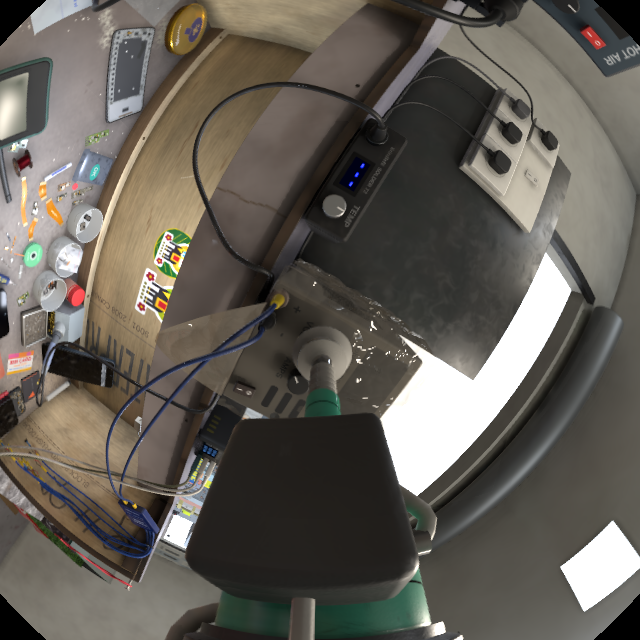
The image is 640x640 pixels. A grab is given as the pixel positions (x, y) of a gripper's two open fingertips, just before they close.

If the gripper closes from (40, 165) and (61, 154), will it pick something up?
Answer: No

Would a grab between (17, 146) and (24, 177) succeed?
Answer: Yes

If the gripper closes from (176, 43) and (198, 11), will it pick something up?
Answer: No

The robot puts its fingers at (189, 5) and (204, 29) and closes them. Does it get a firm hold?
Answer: No

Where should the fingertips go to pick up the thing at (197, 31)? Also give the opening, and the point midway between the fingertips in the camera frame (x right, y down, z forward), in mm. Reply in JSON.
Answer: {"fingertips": [[173, 22], [187, 44]], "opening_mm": 62, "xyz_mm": [-217, -448, 163]}

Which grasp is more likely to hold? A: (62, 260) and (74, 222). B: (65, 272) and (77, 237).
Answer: B

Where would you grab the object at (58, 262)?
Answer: [[57, 271], [66, 236]]

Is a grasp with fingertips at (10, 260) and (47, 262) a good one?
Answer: No

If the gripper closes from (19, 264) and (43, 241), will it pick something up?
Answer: Yes

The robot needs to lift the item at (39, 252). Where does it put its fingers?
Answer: [[26, 236], [39, 270]]

